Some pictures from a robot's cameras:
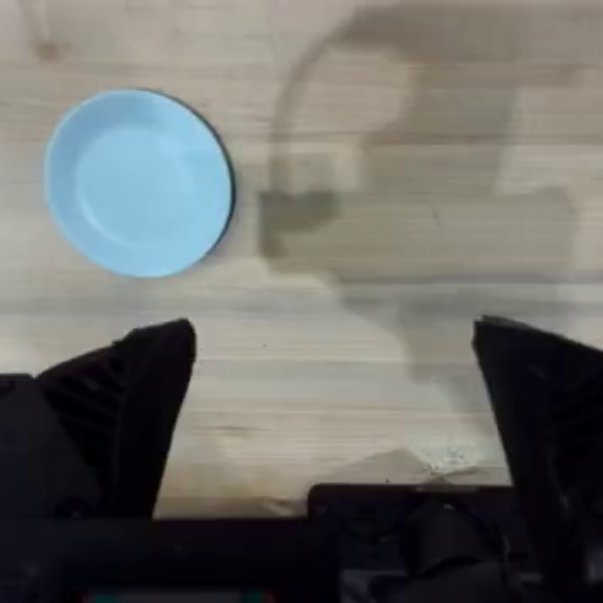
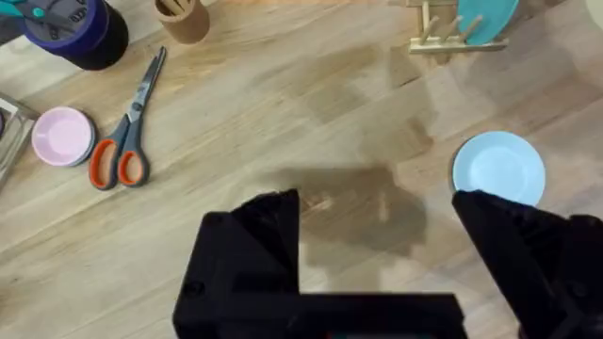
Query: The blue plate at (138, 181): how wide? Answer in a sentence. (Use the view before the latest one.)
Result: In reality, the blue plate at (138, 181) is 11.7 centimetres wide.
